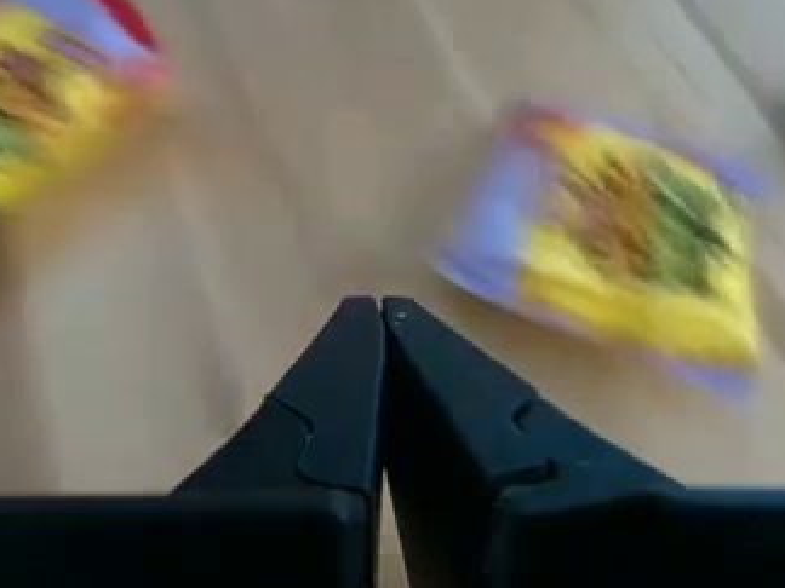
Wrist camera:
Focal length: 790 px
(1) Jaw opening for the yellow packet at column 635, row 235? Use cm. Return JSON.
Solution: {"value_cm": 6.9}
